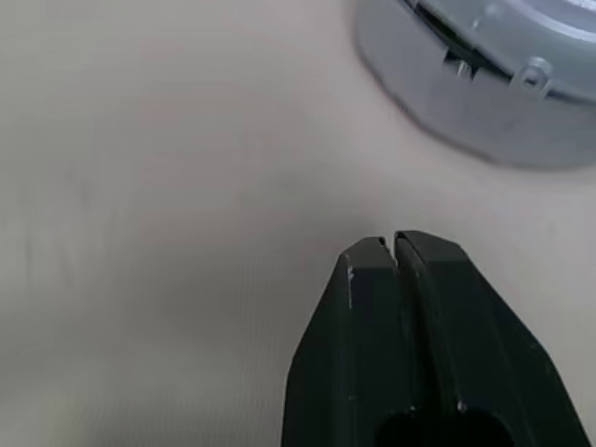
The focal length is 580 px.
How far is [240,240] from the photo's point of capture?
12.4 centimetres

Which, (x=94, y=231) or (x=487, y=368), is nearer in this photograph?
(x=487, y=368)

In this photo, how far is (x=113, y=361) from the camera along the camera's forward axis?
11.0 cm

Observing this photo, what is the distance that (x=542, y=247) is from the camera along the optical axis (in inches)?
5.17

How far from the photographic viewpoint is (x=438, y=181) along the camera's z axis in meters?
0.138

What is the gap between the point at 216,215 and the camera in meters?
0.126

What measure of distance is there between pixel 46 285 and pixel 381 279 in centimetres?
7.4

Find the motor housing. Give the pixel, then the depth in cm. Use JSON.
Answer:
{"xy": [503, 119], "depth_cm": 12.6}

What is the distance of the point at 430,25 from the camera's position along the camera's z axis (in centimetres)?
12.1

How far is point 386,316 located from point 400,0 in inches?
3.27

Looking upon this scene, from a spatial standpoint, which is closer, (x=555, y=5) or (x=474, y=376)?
(x=474, y=376)

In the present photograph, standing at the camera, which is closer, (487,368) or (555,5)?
(487,368)

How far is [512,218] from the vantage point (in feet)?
0.442

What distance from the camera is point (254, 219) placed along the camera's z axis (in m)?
0.127

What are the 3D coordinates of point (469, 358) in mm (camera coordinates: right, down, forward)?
(19, 15, 63)

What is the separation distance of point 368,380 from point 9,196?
96 millimetres

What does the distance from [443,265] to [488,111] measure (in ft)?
0.206

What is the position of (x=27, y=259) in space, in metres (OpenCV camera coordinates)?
(-0.055, 0.007, 0.119)
